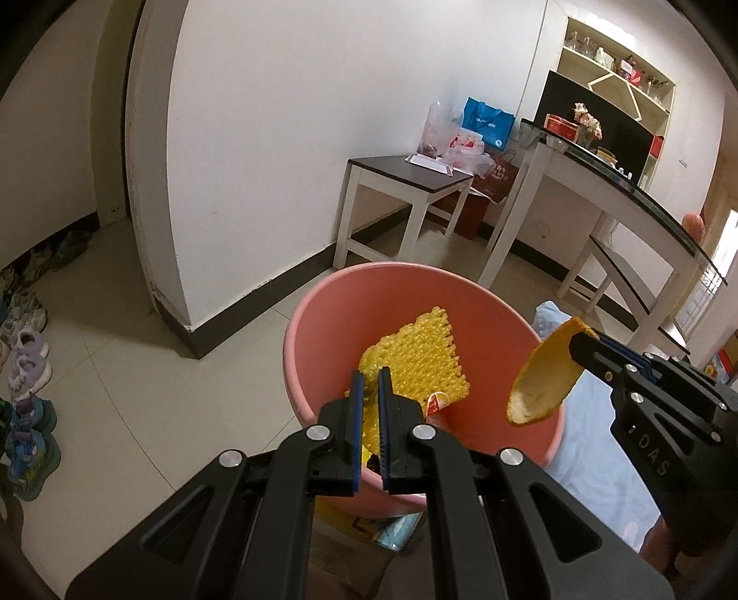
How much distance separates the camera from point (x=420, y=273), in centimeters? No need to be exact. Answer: 28cm
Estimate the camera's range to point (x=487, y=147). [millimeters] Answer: 1502mm
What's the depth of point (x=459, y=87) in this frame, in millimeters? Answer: 1350mm
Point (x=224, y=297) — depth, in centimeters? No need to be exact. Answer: 69cm
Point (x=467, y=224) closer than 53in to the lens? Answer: no
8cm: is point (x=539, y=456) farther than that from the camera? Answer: yes
